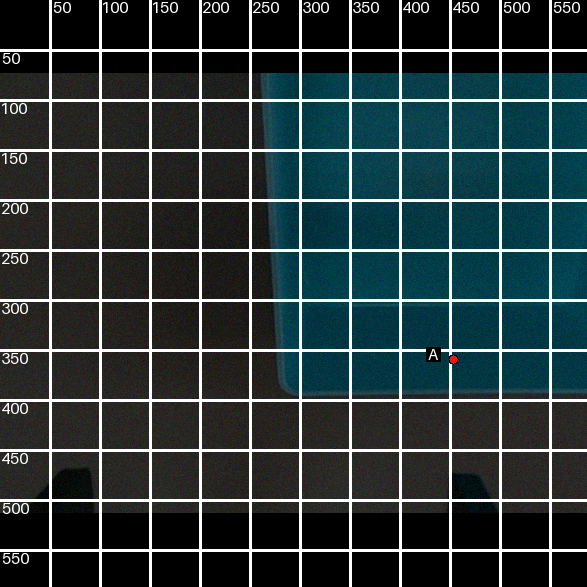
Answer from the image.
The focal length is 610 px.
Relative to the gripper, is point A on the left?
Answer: No
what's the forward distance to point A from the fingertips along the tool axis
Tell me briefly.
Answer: About 26.5cm along the axis.
